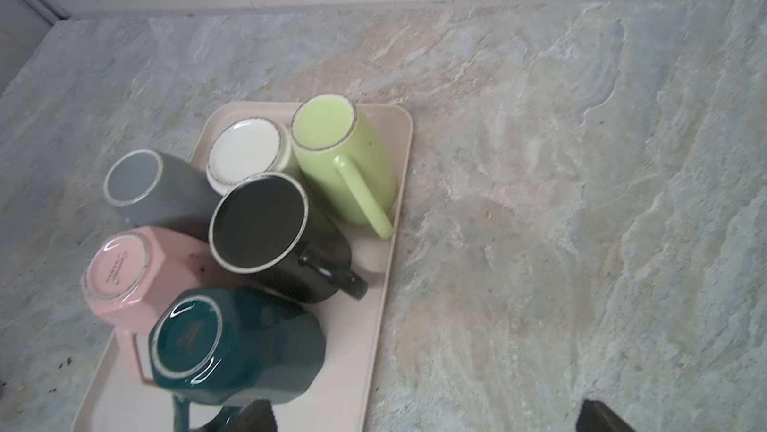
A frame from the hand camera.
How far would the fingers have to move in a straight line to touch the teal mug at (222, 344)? 0.158 metres
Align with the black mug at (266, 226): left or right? left
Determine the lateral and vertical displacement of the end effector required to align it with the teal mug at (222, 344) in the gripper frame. left by 0.121 metres / down by 0.054 metres
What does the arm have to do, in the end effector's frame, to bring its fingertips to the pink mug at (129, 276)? left by 0.205 metres / down by 0.035 metres / forward by 0.130 metres
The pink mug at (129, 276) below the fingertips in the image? no
